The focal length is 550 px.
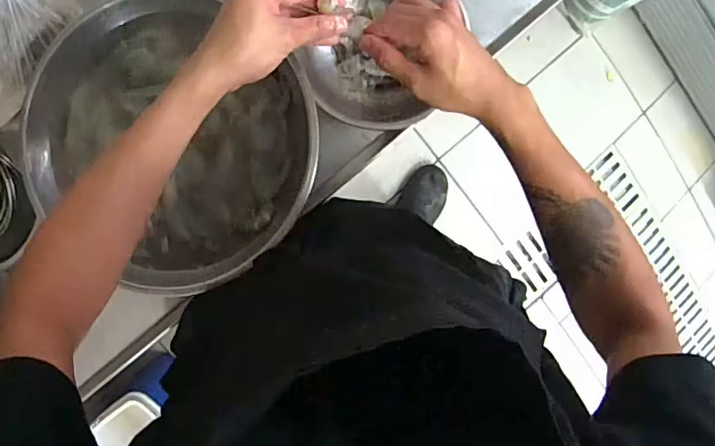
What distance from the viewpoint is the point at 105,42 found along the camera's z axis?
1.693ft

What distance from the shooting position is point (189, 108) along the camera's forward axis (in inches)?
15.14

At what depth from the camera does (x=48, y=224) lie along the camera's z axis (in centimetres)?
34.8

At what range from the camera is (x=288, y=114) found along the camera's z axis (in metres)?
0.558

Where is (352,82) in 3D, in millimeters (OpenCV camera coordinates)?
(-5, -158, 608)

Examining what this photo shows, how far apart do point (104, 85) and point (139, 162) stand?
0.739 ft

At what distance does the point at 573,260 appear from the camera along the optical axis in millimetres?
429

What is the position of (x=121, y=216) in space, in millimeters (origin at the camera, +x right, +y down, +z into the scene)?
(-170, -3, 372)

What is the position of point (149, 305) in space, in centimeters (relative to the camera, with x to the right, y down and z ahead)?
(-25.3, 10.4, 64.0)

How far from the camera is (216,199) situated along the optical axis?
572mm

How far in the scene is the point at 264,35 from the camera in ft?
1.287

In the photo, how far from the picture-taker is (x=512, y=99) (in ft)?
1.420

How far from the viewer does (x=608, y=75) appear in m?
1.487
